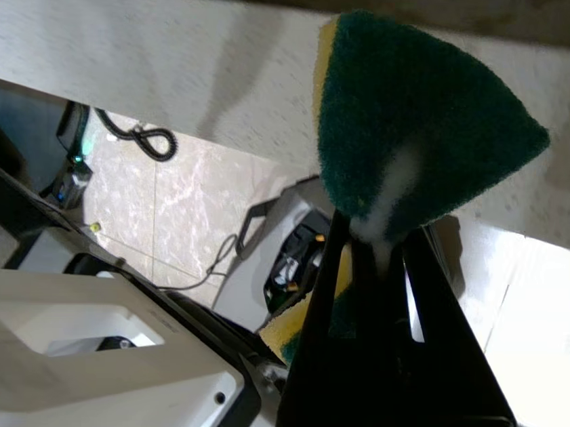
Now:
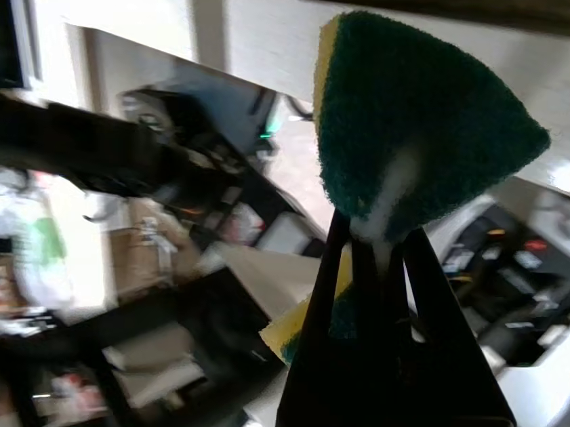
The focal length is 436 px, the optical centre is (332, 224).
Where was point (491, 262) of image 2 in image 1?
[317, 268]
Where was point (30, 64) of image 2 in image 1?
out of view
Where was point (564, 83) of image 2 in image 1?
[283, 55]
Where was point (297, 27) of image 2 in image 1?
[20, 3]
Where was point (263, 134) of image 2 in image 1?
[77, 157]
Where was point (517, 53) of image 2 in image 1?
[239, 26]
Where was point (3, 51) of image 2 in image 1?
out of view
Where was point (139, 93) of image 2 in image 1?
out of view
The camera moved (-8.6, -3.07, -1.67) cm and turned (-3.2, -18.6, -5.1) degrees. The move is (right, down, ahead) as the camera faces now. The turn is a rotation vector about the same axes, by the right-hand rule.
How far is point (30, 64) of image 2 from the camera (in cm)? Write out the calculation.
Match in image 1: out of view, so can't triangulate
Estimated depth ≈ 119.9 cm
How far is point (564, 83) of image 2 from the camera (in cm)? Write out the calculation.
Match in image 1: (283, 55)
Lens distortion: small
With the camera's turn undone = (283, 55) rotated by (3.2, 18.6, 5.1) degrees = (444, 25)
Parallax in x = 444 − 564 = -120 px
Pixels from centre = 444 − 332 = 112 px
Depth = (focal length × move right − pixels from centre × move ahead) / parallax = (436 × (-8.6) − 112 × (-1.67)) / (-120) = (-3749.6 − (-187.04)) / (-120) = -3562.56 / (-120) = 29.7 cm
